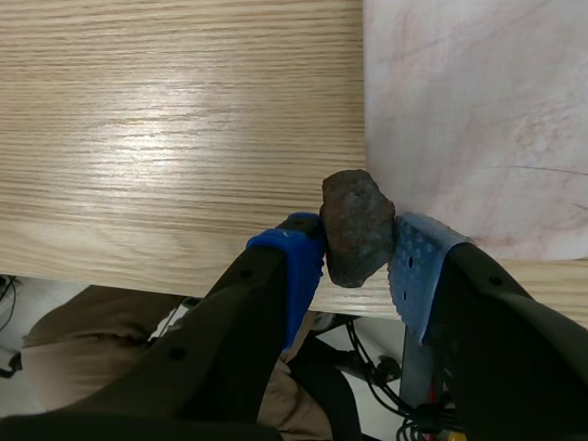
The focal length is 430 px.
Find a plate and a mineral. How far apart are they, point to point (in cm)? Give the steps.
Plate: at (500, 88), depth ≈ 9.4 cm
Mineral: at (356, 227), depth ≈ 12.6 cm
Difference across the image ≈ 4.2 cm
Depth difference = 12.6 − 9.4 = 3.2 cm
Distance = √(difference across the image² + depth difference²) = √(4.2² + 3.2²) = 5.3 cm
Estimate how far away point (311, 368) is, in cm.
66.3
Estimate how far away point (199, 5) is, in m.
0.107
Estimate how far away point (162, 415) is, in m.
0.063
